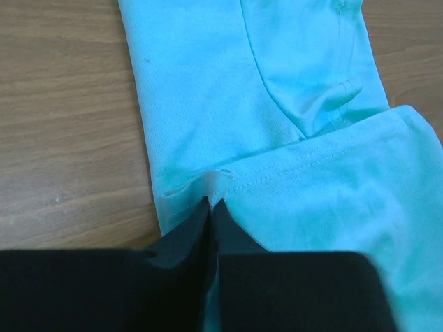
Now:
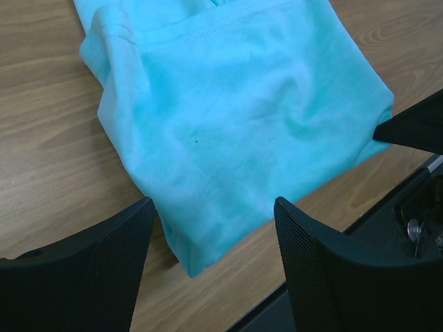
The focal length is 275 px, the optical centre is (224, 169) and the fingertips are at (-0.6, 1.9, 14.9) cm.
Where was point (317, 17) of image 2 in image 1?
[423, 154]
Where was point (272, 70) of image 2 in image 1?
[364, 216]
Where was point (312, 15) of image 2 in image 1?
[417, 151]
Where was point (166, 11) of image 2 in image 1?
[243, 131]
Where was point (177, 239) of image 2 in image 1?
out of view
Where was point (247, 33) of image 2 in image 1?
[339, 171]
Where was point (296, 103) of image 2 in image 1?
[392, 262]
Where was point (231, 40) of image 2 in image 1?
[321, 178]
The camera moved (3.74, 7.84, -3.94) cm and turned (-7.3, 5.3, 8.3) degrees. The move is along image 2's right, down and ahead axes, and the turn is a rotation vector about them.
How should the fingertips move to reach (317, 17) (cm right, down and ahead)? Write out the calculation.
Match in image 1: (423, 154)
Lens distortion: small
Corrected for the turn = (423, 154) rotated by (7.3, -5.3, -8.3) degrees = (384, 95)
Shift in y = 95 − 17 = 78 px
Pixels from centre = 95 − 169 = -74 px
Depth = (focal length × move down − pixels from centre × move ahead) / shift = (275 × 7.84 − (-74) × (-3.94)) / 78 = (2156 − 291.56) / 78 = 1864.44 / 78 = 23.9 cm
Right of the camera ≈ 8.3 cm
Down from the camera ≈ -13.3 cm
From the fingertips = (right, down, depth) − fingertips = (8.3, -13.3, 23.9) − (-0.6, 1.9, 14.9) = (8.9, -15.2, 9.0) cm
If I closed now, would that point be between the fingertips? no
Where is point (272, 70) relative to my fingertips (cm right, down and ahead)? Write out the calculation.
Match in image 1: (364, 216)
Lens distortion: small
Corrected for the turn = (364, 216) rotated by (7.3, -5.3, -8.3) degrees = (335, 162)
Shift in y = 162 − 70 = 92 px
Pixels from centre = 162 − 169 = -7 px
Depth = (focal length × move down − pixels from centre × move ahead) / shift = (275 × 7.84 − (-7) × (-3.94)) / 92 = (2156 − 27.58) / 92 = 2128.42 / 92 = 23.1 cm
Right of the camera ≈ 4.2 cm
Down from the camera ≈ -8.5 cm
From the fingertips = (right, down, depth) − fingertips = (4.2, -8.5, 23.1) − (-0.6, 1.9, 14.9) = (4.8, -10.4, 8.2) cm
If I closed now, would that point be between the fingertips? no
